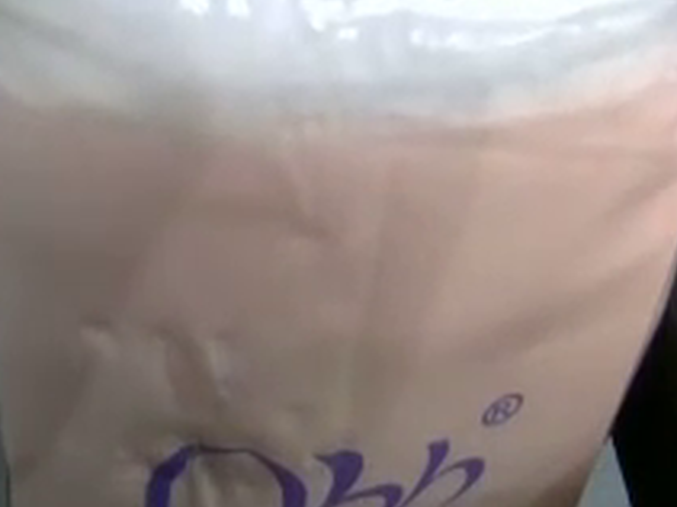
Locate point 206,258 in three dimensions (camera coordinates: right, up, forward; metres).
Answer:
(-0.010, 0.000, 0.074)

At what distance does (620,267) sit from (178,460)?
1.49 inches

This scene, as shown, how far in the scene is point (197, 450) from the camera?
0.085m

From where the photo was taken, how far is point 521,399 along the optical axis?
0.090 metres

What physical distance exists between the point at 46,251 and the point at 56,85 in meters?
0.013

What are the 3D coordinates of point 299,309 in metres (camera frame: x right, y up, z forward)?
(-0.003, -0.004, 0.078)

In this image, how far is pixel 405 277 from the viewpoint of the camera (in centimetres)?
7.9

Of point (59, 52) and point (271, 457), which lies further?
point (271, 457)

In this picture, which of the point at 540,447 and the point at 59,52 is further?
the point at 540,447

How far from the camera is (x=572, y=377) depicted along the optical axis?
0.296ft

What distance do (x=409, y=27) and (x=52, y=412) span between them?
40 millimetres

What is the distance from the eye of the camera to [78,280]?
0.245ft

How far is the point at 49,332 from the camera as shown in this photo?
7.7cm

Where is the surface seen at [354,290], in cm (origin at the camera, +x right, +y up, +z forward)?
(0.1, -0.3, 7.8)

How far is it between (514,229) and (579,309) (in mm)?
11

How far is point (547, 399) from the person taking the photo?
0.298 ft

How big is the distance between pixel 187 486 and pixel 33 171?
0.103 feet

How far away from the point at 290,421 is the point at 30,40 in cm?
3.7

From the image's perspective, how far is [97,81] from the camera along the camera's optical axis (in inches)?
2.61

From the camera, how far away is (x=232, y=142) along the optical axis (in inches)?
2.72
